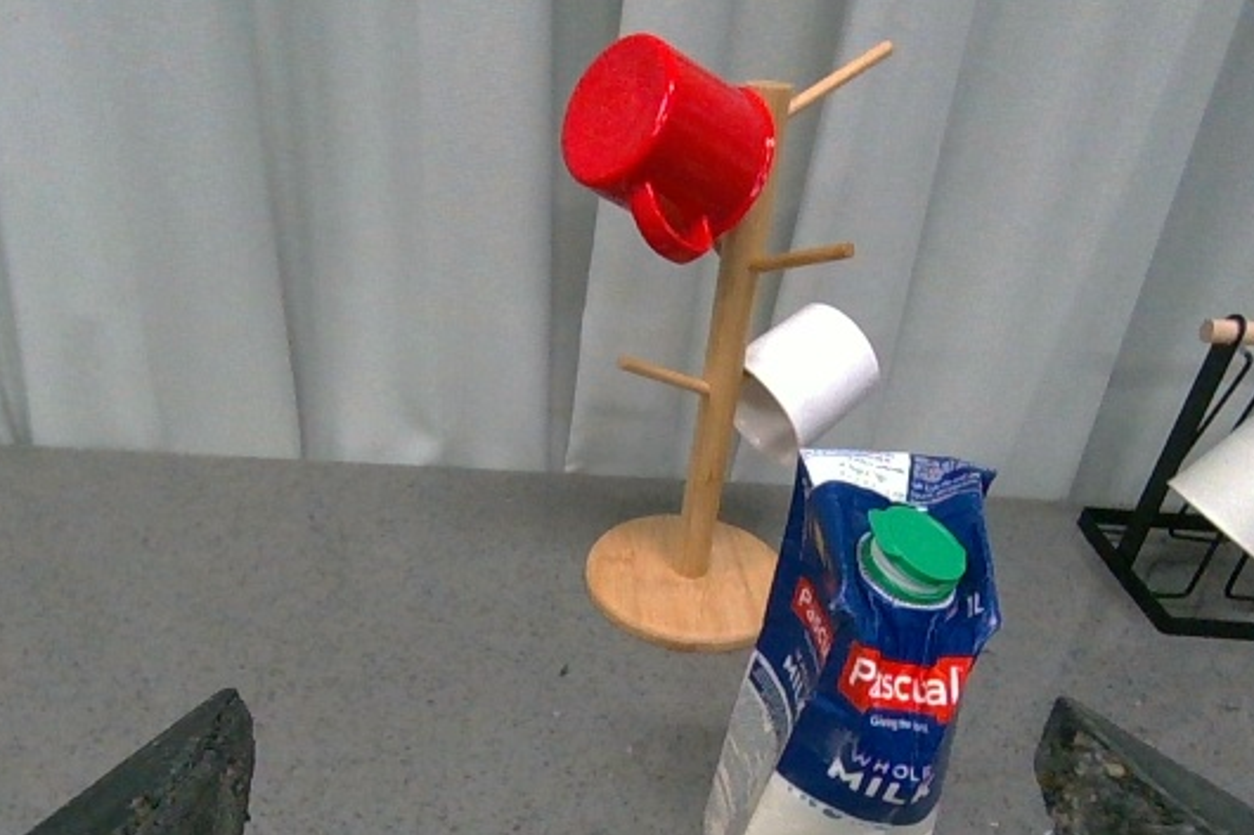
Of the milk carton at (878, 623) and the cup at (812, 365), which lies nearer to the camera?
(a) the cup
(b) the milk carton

b

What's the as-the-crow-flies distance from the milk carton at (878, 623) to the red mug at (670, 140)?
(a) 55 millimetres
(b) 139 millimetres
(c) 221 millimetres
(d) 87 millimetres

c

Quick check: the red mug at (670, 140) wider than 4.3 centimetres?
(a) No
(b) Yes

b

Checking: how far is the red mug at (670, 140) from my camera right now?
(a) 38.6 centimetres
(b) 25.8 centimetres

a

